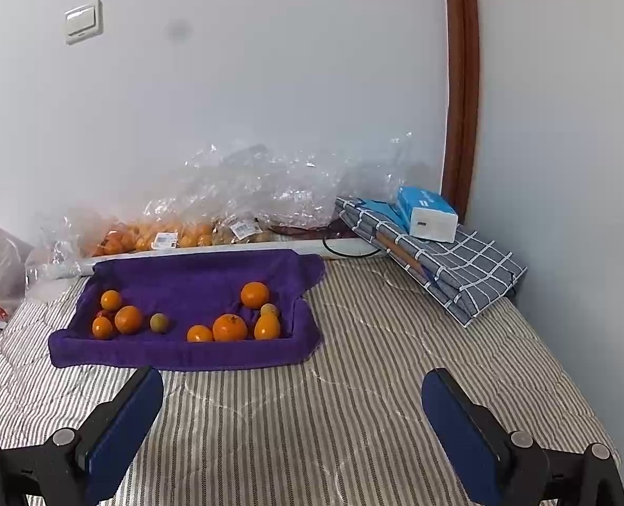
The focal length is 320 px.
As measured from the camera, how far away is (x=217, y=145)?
0.616 meters

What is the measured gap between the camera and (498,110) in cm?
53.2

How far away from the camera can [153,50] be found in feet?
1.616

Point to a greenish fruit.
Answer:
(159,322)

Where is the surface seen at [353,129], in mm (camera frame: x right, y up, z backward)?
(89, 263, -649)

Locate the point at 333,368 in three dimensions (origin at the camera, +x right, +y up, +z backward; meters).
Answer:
(0.026, -0.134, -0.360)

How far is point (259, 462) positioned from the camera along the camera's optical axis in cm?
25.3

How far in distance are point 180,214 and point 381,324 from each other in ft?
1.450

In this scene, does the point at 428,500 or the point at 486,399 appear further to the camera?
the point at 486,399

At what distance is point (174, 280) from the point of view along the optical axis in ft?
1.632

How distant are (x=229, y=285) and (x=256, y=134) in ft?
1.058

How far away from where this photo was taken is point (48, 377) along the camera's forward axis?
0.308 metres

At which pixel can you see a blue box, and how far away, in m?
(425,214), 0.531 m

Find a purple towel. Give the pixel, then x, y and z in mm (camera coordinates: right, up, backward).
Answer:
[192,283], at (-191, -48, -492)

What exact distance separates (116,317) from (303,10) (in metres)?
0.639

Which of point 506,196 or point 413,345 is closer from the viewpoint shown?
point 413,345

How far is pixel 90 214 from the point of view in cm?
50.8

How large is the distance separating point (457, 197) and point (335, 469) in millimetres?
660

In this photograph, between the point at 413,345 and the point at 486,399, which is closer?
the point at 486,399

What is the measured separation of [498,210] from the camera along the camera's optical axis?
0.593m
